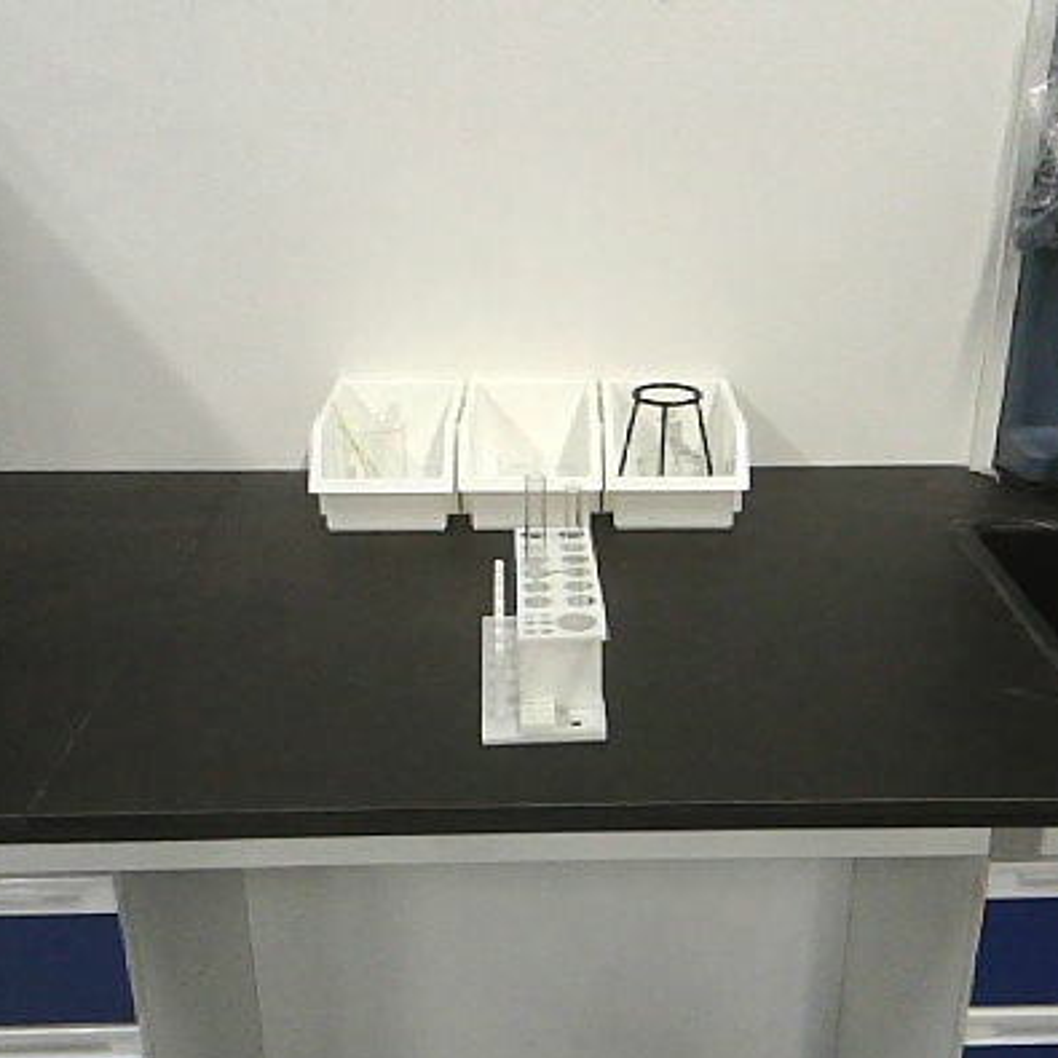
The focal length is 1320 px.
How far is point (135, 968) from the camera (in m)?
1.053
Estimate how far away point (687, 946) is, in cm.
147.5
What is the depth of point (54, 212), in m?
1.508
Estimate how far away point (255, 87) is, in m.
1.454
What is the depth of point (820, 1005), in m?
1.526
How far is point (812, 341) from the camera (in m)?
1.568
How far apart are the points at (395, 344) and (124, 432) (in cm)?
35.4
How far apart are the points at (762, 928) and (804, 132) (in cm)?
88.9
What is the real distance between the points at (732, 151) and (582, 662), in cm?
72.8
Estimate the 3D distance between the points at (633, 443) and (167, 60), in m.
0.666
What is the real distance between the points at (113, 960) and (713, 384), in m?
0.930
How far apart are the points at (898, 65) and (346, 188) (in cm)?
63.0
